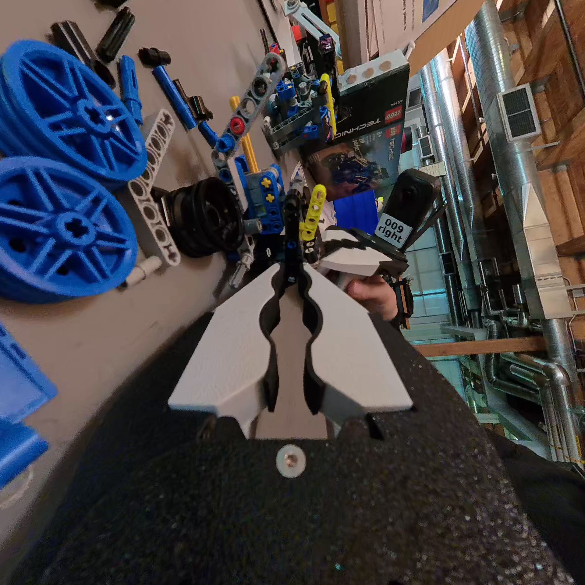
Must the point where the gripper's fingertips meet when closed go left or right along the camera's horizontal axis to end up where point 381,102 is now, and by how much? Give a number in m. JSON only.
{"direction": "right", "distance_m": 0.105}

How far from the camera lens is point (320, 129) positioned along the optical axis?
0.235m

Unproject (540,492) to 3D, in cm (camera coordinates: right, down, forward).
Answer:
(28.5, 23.0, 28.2)

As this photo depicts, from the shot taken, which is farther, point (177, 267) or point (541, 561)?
point (177, 267)

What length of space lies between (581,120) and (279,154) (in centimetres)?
430.8

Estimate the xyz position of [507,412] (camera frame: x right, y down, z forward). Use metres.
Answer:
(3.508, 1.954, 4.000)

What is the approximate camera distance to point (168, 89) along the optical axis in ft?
0.361

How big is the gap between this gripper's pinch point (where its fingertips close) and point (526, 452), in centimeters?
45.3

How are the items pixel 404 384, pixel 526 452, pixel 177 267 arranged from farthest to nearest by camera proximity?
pixel 526 452 > pixel 177 267 > pixel 404 384

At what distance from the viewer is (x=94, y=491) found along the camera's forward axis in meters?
0.049

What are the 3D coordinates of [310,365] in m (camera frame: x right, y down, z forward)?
(0.005, 0.022, 0.075)

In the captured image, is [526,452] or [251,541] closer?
[251,541]

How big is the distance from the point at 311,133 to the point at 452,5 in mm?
337

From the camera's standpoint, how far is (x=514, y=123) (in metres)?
3.040

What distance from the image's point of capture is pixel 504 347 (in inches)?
136.88

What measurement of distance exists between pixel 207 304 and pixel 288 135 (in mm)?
207

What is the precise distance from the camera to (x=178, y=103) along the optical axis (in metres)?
0.114

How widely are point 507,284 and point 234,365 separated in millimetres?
6254

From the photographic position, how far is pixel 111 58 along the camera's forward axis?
0.278 ft

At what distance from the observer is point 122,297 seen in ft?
0.258

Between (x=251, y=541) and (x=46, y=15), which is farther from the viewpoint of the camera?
(x=46, y=15)

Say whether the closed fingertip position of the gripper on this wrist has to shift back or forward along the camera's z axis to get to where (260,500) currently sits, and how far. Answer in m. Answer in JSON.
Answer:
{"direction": "back", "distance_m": 0.108}

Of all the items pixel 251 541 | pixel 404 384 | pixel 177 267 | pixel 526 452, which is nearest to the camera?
pixel 251 541

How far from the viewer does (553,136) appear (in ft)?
11.274

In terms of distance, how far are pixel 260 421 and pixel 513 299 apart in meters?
6.035

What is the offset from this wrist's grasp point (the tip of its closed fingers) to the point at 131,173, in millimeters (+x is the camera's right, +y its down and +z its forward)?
(-47, -20, -81)
